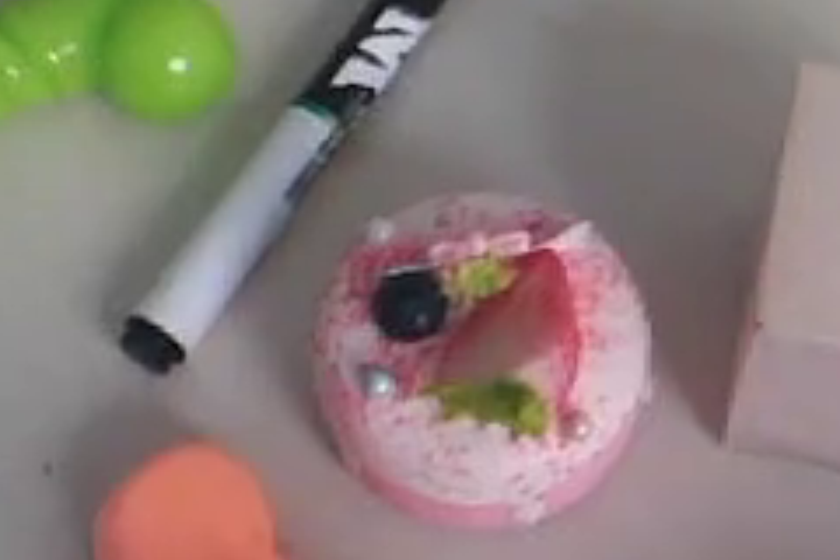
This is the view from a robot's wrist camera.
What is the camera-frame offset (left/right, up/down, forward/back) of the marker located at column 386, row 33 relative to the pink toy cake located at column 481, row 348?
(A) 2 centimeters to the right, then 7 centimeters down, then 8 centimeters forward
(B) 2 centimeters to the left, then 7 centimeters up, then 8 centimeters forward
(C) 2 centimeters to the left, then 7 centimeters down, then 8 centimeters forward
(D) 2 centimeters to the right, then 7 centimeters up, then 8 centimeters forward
(B) 2 centimeters to the left, then 7 centimeters up, then 8 centimeters forward
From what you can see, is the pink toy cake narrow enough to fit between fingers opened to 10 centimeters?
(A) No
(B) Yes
(B) Yes
